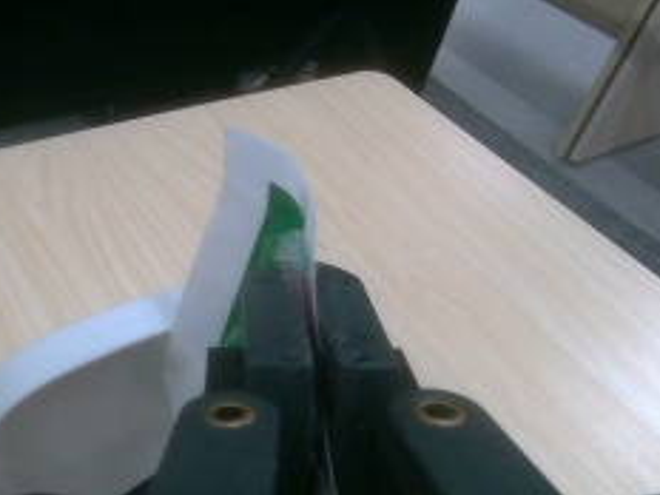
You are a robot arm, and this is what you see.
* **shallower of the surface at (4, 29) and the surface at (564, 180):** surface at (4, 29)
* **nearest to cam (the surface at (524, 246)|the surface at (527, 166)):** surface at (524, 246)
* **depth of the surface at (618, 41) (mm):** 1618
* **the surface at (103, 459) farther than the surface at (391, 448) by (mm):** 76
